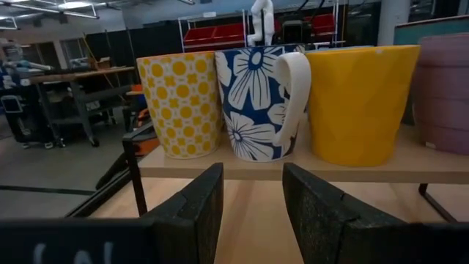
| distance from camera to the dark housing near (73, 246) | 34 millimetres |
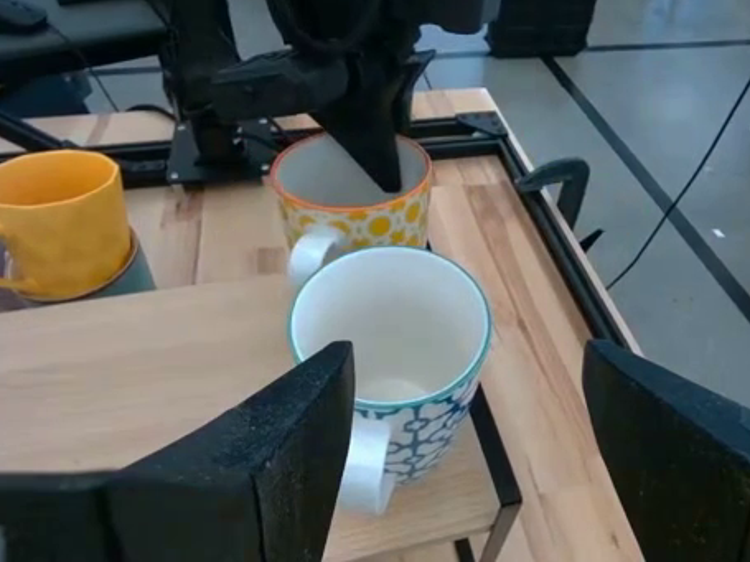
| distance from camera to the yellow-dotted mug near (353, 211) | 262 millimetres |
